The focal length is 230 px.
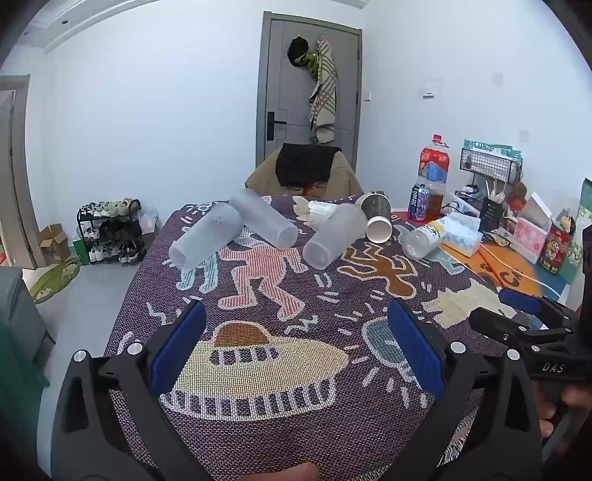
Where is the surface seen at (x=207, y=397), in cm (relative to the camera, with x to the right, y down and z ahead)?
(-9.1, 16.6, 17.8)

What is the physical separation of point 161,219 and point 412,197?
191.2 cm

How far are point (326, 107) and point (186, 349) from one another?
1.849 m

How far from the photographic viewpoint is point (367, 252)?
0.471 meters

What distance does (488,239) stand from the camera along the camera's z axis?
0.587 m

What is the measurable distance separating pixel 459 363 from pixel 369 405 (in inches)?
7.17

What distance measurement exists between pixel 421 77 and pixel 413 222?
109.7 cm

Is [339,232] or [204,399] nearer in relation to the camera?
[204,399]

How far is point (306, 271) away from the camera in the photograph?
1.325 feet

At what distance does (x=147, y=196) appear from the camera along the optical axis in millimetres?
1635

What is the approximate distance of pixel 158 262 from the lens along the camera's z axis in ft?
1.182

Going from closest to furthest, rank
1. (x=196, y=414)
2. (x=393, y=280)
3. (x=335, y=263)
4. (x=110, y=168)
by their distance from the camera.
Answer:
(x=196, y=414), (x=393, y=280), (x=335, y=263), (x=110, y=168)

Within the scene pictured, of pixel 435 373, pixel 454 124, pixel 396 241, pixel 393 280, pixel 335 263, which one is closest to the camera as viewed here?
pixel 435 373

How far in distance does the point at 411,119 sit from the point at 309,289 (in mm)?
1411

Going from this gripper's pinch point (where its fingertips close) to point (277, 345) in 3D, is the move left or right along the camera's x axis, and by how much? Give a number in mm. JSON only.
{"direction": "left", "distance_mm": 22}

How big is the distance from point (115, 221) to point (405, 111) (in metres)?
2.398

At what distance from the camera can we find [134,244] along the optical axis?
5.144 feet

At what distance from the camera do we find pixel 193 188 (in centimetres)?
173.9

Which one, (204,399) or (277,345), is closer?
(204,399)

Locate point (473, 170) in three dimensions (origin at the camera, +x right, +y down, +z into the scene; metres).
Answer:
(0.740, -0.278, 0.707)

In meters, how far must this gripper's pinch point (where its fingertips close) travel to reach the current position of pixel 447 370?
0.092

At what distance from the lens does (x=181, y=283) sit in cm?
34.4

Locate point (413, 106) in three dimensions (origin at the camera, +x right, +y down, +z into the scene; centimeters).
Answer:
(76.6, -84.9, 115.5)

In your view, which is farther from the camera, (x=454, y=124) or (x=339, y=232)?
(x=454, y=124)

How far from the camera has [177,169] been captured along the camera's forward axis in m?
1.628

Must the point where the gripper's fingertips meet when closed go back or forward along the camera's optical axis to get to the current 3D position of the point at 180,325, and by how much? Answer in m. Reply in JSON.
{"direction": "back", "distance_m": 0.047}

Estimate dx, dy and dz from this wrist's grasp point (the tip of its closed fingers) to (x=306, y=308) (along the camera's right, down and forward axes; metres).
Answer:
(0.016, 0.067, 0.188)
